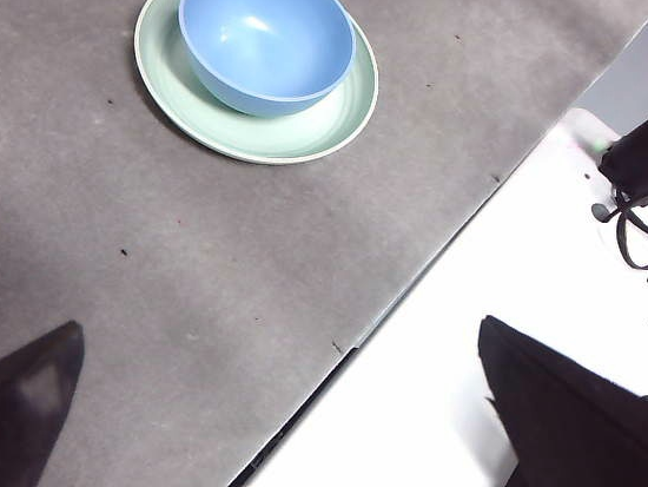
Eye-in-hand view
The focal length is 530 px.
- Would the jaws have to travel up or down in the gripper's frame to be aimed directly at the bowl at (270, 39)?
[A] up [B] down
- A
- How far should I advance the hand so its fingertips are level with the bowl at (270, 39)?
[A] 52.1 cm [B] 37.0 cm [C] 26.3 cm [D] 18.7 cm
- B
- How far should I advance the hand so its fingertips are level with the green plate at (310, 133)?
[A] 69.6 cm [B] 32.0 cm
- B
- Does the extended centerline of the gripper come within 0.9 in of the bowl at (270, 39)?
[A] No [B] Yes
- A
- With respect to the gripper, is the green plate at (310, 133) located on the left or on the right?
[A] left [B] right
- B
